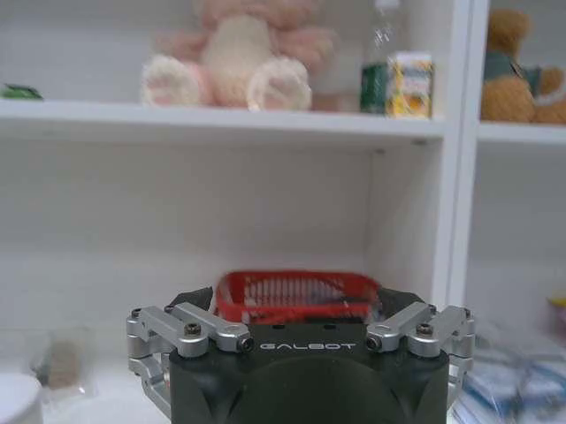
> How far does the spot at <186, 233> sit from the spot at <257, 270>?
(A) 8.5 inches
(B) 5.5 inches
(B) 5.5 inches
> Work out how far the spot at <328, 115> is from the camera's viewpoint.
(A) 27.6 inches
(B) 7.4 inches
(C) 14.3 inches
(C) 14.3 inches
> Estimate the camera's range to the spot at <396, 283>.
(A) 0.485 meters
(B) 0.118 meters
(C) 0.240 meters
(A) 0.485 meters
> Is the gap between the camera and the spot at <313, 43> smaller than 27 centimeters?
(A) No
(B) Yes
(A) No
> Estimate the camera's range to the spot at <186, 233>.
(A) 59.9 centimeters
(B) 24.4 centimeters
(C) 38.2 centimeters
(A) 59.9 centimeters
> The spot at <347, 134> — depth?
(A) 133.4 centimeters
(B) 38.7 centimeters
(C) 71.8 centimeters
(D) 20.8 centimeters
(B) 38.7 centimeters
